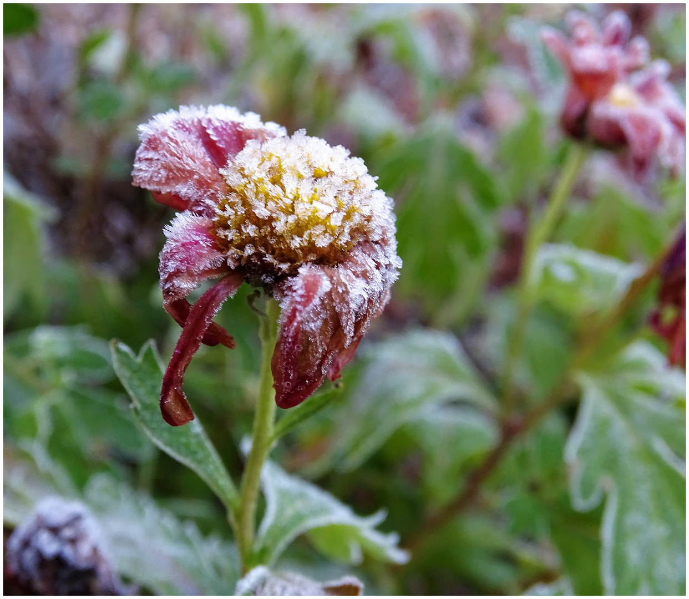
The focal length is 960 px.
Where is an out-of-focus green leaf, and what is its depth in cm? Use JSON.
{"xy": [404, 390], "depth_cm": 16.3}
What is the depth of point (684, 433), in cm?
15.1
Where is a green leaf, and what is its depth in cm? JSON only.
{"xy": [634, 471], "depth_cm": 14.7}
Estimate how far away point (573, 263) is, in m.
0.17
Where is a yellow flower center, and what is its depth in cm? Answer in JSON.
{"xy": [295, 204], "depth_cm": 8.9}
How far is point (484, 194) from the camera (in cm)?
18.7
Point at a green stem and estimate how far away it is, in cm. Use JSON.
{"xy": [259, 436], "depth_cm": 9.8}
